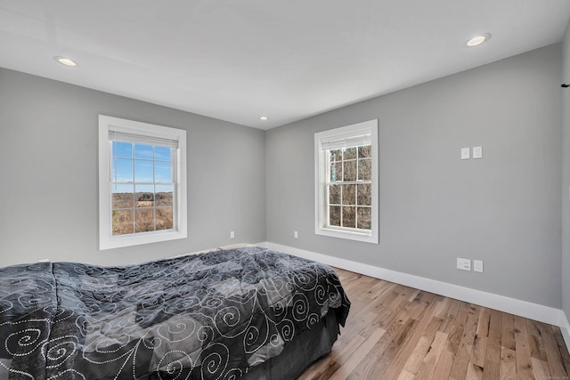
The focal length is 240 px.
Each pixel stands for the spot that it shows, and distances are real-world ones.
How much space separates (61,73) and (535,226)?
5.10m

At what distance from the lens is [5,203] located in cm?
252

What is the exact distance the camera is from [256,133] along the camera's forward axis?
16.0 ft

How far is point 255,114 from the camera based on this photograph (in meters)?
4.01

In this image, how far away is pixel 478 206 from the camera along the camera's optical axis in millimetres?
2529

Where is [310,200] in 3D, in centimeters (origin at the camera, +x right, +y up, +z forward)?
(45, -19, 420)

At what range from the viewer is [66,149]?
284 centimetres

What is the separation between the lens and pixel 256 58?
7.70 ft

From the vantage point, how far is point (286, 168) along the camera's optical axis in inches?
181

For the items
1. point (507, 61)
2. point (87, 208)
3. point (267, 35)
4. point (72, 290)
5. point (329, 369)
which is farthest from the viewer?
point (87, 208)

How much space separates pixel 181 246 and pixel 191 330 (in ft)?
9.78

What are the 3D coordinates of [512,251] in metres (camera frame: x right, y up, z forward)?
(2.24, -0.60, 2.35)

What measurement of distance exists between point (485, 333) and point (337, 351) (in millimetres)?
1324

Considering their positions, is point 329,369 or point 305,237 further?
point 305,237

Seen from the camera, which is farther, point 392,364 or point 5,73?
point 5,73

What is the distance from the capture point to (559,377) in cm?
155

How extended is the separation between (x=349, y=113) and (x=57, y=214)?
4017 millimetres

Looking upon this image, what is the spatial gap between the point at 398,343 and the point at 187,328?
66.8 inches

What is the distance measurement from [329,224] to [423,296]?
1.73 m

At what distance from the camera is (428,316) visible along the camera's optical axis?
7.63 feet

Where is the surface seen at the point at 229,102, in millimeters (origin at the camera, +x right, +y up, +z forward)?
(-814, 1276, 3494)

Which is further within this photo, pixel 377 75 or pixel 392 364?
pixel 377 75

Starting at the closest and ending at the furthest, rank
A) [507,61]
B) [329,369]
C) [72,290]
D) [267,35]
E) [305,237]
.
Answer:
[72,290], [329,369], [267,35], [507,61], [305,237]
